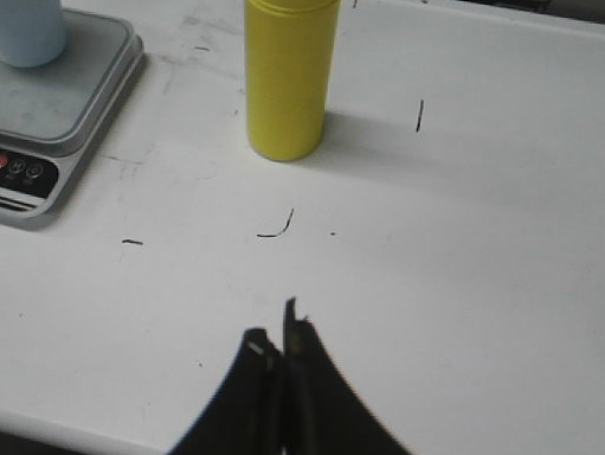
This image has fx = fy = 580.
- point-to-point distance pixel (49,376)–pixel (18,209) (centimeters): 12.3
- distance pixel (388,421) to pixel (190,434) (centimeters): 31.3
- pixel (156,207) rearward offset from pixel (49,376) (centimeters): 7.3
